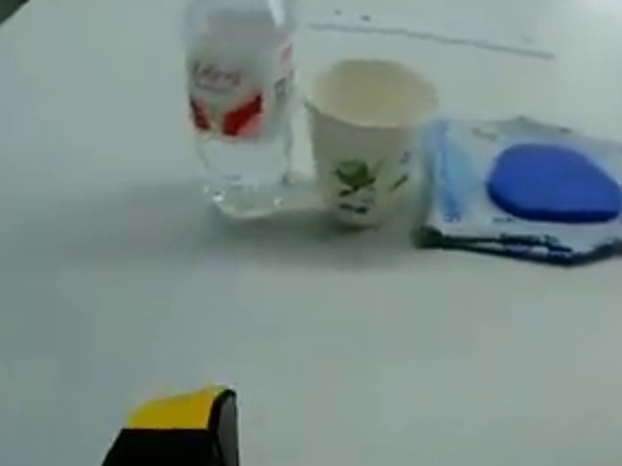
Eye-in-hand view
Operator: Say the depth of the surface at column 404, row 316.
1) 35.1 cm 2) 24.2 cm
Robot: 2
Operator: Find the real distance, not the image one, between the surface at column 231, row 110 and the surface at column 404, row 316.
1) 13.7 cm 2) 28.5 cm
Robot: 1
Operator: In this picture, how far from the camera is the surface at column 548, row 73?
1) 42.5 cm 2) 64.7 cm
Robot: 1
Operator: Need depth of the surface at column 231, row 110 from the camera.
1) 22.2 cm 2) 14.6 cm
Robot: 1
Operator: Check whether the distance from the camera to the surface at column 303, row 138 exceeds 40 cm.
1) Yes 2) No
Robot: 2
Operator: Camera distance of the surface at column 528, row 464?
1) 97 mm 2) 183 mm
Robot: 2
